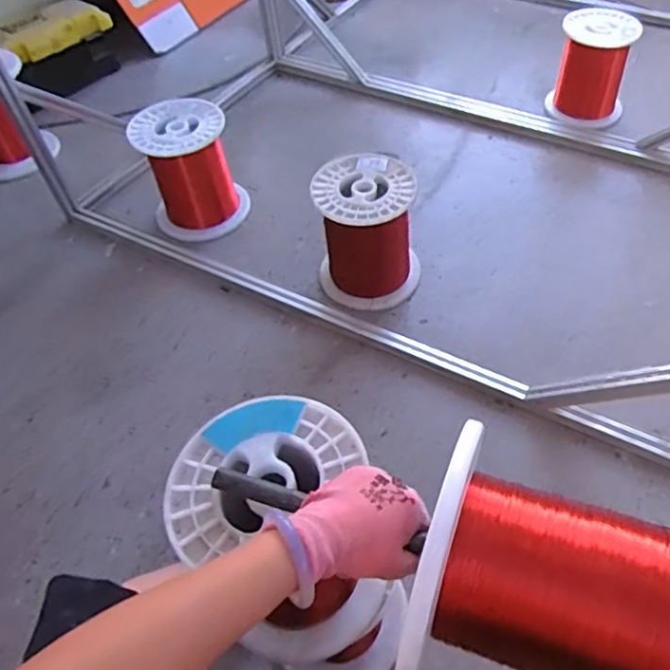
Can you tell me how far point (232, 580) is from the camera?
1.289 ft

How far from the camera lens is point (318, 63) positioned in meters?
1.756

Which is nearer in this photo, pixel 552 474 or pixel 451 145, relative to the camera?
pixel 552 474

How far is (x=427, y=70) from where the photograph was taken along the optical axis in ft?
5.595

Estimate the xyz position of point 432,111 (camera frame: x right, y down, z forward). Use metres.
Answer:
(0.272, -0.625, 1.625)

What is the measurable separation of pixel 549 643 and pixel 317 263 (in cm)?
104.2

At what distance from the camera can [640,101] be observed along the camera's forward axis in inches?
60.27

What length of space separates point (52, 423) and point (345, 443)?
2.519 ft

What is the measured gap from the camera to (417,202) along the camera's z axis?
1393 mm

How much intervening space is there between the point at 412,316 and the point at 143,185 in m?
0.752

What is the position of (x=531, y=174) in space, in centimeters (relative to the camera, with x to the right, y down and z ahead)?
(49.7, -40.7, 144.9)

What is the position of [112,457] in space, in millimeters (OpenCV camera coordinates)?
(-371, 206, 1075)

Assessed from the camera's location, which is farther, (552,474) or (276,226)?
(276,226)

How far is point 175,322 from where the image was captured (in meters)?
1.218

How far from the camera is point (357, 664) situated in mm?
822

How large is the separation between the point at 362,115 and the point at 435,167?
0.284 meters

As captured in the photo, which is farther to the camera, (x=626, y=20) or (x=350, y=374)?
(x=626, y=20)

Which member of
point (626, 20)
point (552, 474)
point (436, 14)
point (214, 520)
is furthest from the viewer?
point (436, 14)

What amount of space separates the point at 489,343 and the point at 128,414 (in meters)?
0.686

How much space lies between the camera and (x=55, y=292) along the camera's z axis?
1.258m

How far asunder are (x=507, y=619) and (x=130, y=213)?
130.6 cm

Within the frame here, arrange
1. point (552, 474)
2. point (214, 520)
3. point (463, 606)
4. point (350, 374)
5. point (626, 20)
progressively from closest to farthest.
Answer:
point (463, 606)
point (214, 520)
point (552, 474)
point (350, 374)
point (626, 20)

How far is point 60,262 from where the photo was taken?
1334mm
